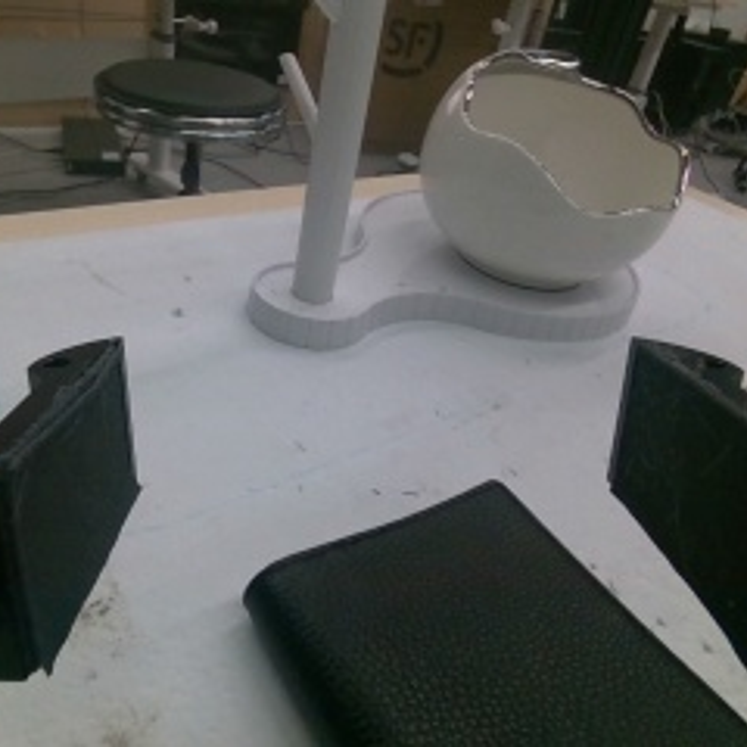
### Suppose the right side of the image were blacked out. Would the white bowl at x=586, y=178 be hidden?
Yes

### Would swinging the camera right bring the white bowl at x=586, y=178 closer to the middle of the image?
Yes

